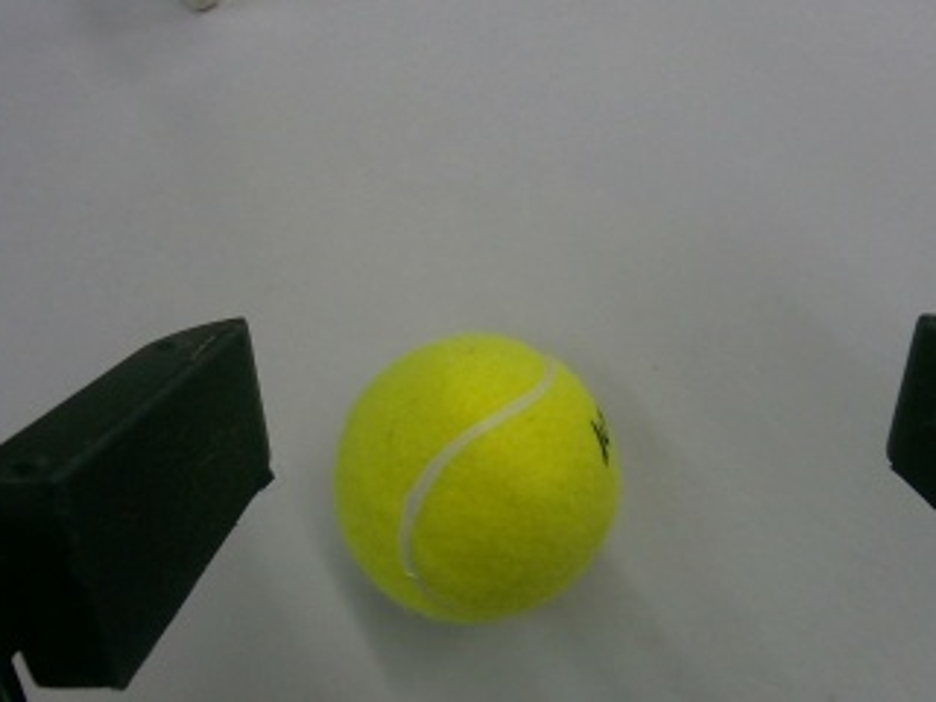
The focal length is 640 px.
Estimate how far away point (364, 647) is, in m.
0.164
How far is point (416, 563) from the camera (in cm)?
12.5
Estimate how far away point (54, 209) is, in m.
0.225
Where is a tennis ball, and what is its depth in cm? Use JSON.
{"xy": [478, 460], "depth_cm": 12.3}
